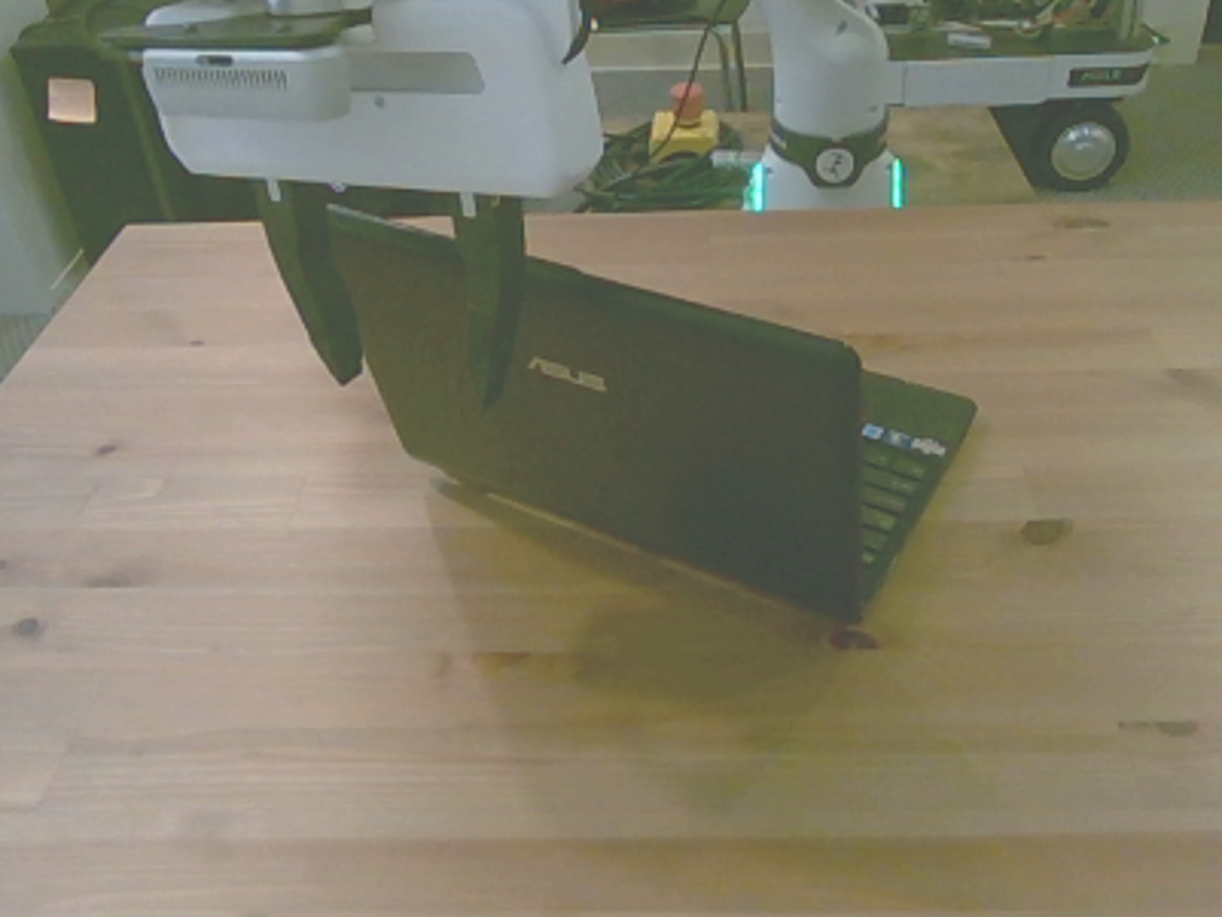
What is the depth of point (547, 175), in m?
0.423
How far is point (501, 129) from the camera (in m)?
0.424
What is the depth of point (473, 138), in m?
0.431
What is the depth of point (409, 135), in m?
0.443
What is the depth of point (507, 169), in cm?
42.9
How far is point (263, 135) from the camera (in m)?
0.477
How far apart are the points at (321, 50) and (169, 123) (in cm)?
9.3
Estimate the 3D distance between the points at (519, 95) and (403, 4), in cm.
5.4
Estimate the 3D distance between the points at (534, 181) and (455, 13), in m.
0.064
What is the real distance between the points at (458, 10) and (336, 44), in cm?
6.1
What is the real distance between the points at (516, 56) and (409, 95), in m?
0.052
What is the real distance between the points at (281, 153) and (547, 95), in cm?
13.0
